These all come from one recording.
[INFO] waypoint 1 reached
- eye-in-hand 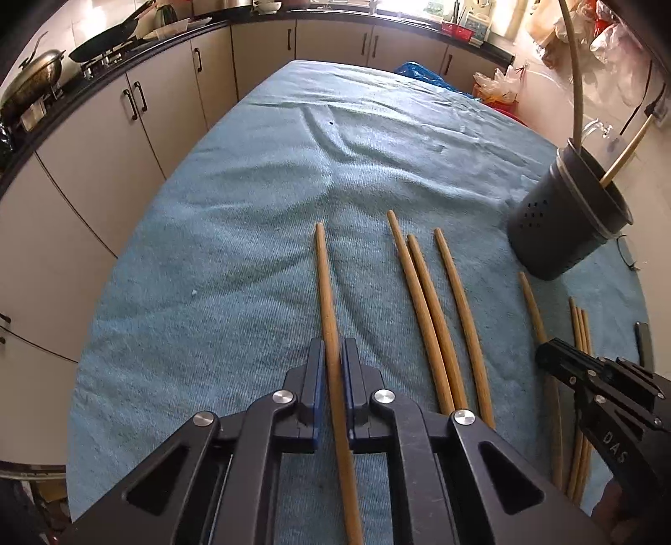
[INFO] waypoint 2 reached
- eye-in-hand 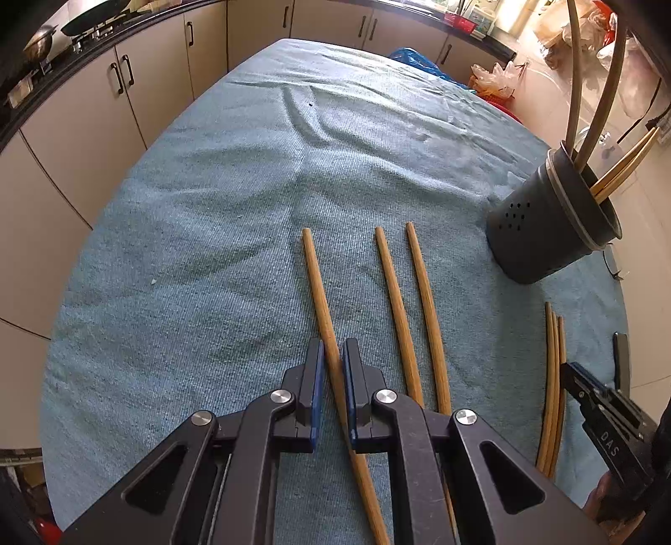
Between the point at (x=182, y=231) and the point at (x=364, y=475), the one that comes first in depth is the point at (x=364, y=475).
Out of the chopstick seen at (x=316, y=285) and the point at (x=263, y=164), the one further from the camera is the point at (x=263, y=164).
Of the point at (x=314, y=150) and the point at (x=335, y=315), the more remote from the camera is the point at (x=314, y=150).
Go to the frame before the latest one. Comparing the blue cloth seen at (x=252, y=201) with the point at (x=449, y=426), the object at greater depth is the blue cloth seen at (x=252, y=201).
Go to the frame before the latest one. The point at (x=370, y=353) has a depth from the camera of 13.2 cm.
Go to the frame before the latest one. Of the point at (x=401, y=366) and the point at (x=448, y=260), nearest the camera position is the point at (x=401, y=366).
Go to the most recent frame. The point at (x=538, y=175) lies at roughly 12.7 cm from the camera.
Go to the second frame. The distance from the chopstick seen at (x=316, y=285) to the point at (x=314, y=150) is 11.3 cm.
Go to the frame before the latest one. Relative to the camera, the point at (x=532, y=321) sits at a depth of 15.0 cm.
